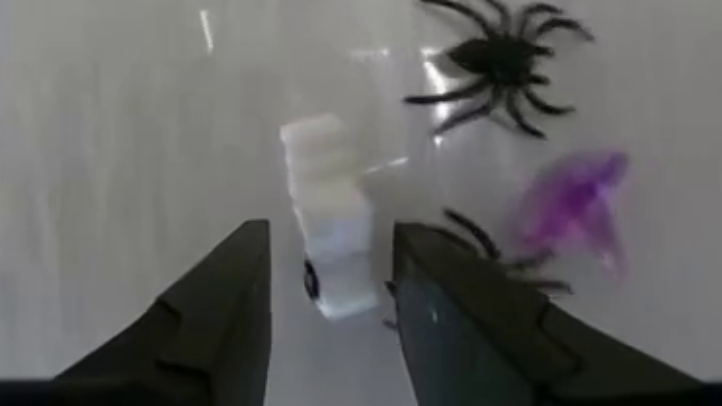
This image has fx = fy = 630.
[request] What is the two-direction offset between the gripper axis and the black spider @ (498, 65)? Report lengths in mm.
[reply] Right: 30 mm, up: 28 mm.
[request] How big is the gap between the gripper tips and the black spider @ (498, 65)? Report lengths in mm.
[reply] 45 mm.
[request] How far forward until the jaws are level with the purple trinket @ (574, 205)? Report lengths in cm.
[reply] 0.9 cm.
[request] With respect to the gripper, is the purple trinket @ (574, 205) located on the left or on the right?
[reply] Right.
